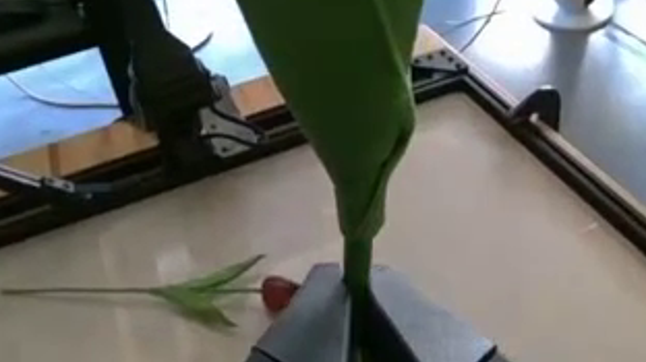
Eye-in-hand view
Q: From the camera's viewpoint, is the spot at pixel [466, 214] closer in than the spot at pixel [30, 50]?
A: Yep
Q: The spot at pixel [56, 203] vs the spot at pixel [516, 85], which is nearer the lens?
A: The spot at pixel [56, 203]
Q: Does the spot at pixel [524, 315] fall at a range of less than 100 cm from the camera?
A: Yep
Q: What's the camera's distance to the spot at pixel [61, 77]? No need to be exact.
A: 278 cm
Q: What distance is the spot at pixel [386, 332] from the camera at? No need to be exact.
A: 8 cm
Q: Not the pixel distance, the real one: how far is the spot at pixel [56, 203] from the spot at pixel [30, 50]? No need to be exact.
A: 40 cm
